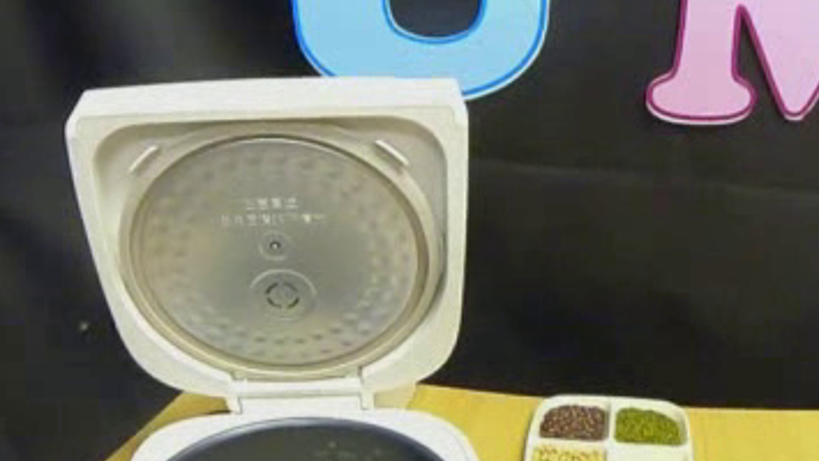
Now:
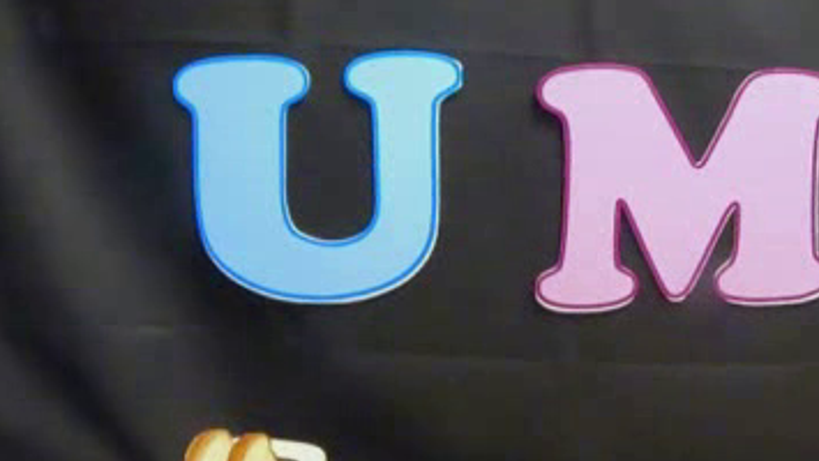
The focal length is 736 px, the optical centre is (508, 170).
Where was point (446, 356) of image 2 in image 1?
[549, 165]
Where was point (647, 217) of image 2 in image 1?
[768, 27]
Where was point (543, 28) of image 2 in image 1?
out of view
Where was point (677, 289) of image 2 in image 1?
[795, 107]
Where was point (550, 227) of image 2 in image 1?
[666, 30]
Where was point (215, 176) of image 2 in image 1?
out of view
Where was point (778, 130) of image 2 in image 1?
out of view
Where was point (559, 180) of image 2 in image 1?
out of view
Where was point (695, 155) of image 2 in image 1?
out of view
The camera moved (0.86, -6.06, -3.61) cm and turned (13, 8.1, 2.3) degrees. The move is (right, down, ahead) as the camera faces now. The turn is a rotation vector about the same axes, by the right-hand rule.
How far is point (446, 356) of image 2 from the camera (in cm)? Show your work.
Match in image 1: (549, 165)
Lens distortion: too large to triangulate
Depth ≈ 80.0 cm
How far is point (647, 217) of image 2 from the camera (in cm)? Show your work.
Match in image 1: (768, 27)
Lens distortion: too large to triangulate
Depth ≈ 80.8 cm
